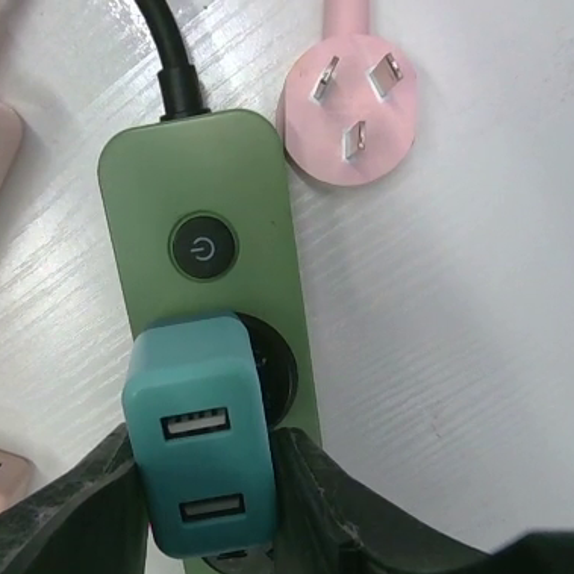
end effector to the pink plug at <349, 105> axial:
2.3 inches
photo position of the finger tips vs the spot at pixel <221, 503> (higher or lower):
Higher
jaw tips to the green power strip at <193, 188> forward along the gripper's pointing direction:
1.6 inches
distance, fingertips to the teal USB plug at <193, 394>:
1.7 inches
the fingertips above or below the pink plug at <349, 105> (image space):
Below
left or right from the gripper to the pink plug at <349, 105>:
Right
